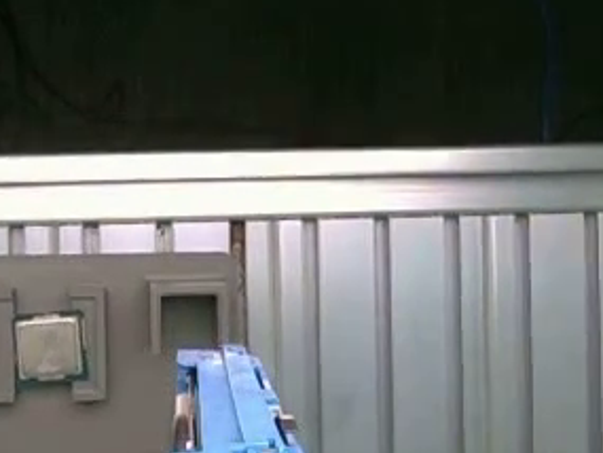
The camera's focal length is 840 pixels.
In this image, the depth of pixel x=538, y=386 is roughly 48.6 cm.
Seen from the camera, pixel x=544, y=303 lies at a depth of 48.6 cm.
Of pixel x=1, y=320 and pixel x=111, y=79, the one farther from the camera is pixel x=111, y=79.
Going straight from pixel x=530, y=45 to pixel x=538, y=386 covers 98.4 cm.
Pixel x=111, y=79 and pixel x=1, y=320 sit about 87.5 cm from each other.
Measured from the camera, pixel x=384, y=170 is 46.8 cm away.
